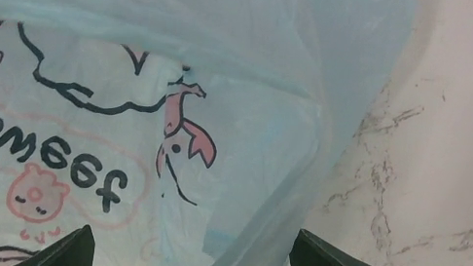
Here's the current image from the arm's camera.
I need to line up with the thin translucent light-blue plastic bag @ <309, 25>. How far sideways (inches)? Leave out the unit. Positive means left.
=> -3.0
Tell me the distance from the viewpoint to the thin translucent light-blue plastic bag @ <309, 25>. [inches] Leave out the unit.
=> 9.5
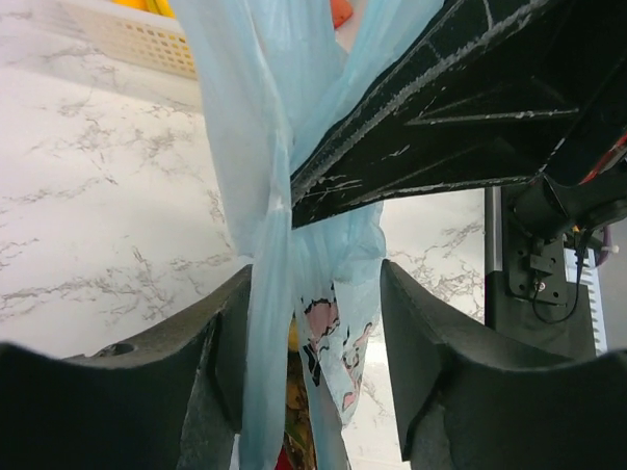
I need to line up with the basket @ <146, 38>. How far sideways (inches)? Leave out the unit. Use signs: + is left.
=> +7.0
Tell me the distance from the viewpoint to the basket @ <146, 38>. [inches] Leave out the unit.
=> 16.1
